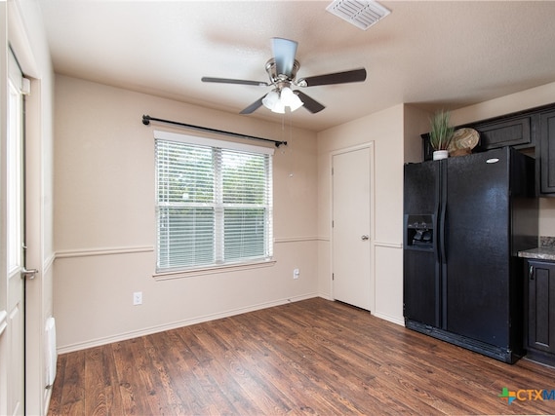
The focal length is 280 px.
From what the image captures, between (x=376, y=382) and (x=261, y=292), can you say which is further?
(x=261, y=292)

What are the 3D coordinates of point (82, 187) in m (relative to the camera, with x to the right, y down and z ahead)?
(-1.86, -0.20, 2.63)

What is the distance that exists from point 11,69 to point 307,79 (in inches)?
66.9

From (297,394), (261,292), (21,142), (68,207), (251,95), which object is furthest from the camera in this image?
(261,292)

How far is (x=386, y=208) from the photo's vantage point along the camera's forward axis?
11.5 feet

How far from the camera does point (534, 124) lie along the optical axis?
2.70m

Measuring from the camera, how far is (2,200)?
38.9 inches

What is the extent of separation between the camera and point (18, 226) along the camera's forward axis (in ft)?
5.27

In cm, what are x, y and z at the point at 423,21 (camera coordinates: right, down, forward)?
(98, -125, 192)

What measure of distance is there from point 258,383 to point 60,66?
123 inches

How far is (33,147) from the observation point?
171cm

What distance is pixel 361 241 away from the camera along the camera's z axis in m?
3.82

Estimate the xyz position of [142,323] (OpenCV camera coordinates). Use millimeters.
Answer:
(-1422, 1223, 2938)

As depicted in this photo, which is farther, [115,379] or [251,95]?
[251,95]

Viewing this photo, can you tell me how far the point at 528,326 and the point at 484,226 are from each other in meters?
0.92

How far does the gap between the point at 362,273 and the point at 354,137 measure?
184 cm

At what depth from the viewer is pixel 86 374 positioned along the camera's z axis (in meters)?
2.21

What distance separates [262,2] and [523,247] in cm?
300

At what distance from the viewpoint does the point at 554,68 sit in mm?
2530

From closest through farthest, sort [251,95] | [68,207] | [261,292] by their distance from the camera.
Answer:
1. [68,207]
2. [251,95]
3. [261,292]

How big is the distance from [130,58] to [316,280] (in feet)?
12.0

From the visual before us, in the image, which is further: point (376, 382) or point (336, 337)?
point (336, 337)

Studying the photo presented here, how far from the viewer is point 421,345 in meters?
2.80
